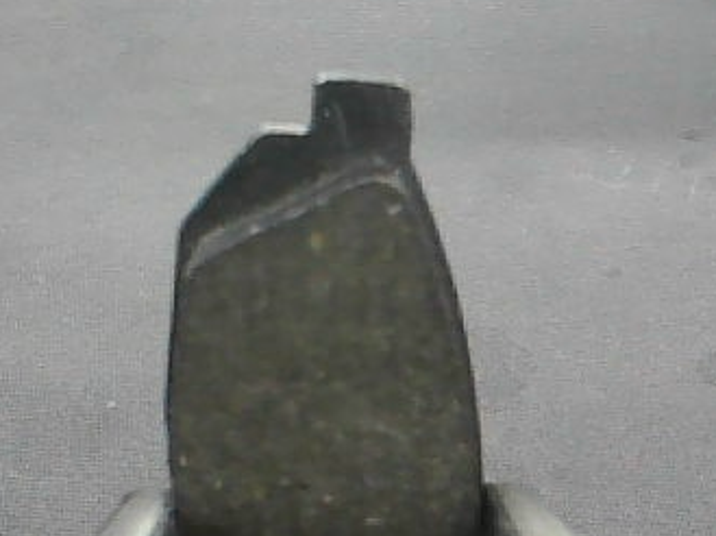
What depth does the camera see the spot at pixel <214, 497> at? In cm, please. 11.9 cm.
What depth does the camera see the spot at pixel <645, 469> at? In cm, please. 43.6 cm.
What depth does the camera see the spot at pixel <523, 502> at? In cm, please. 10.9 cm.
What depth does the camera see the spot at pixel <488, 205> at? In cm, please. 60.3 cm.
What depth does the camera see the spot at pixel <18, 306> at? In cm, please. 52.4 cm.
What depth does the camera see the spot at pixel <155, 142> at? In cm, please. 64.6 cm.
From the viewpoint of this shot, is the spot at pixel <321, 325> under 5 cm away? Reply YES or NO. NO.
